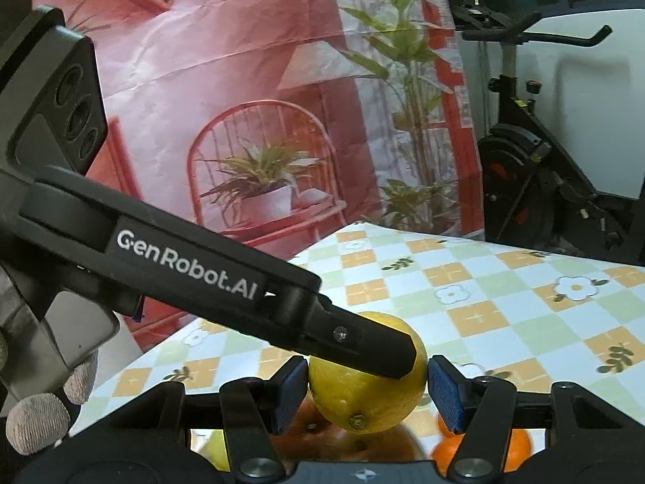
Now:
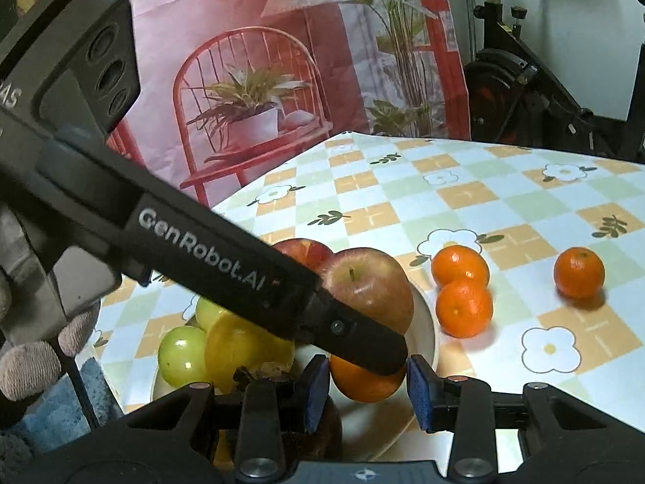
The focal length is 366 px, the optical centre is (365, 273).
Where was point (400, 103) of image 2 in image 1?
[413, 182]
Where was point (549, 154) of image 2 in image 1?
[562, 262]
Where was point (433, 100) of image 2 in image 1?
[447, 178]
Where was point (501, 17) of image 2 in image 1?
[515, 92]
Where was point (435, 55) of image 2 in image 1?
[449, 132]
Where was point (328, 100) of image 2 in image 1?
[342, 179]
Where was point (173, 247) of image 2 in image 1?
on the gripper
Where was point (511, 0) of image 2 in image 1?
[526, 73]
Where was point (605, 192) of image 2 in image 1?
[615, 312]
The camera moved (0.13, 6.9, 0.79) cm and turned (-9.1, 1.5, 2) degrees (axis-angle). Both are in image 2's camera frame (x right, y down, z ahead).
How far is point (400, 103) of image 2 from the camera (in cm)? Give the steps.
Match in image 1: (413, 182)
Lens distortion: too large to triangulate
Depth ≈ 105.7 cm
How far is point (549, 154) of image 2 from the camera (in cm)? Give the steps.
Match in image 1: (562, 262)
Lens distortion: too large to triangulate
Depth ≈ 43.5 cm
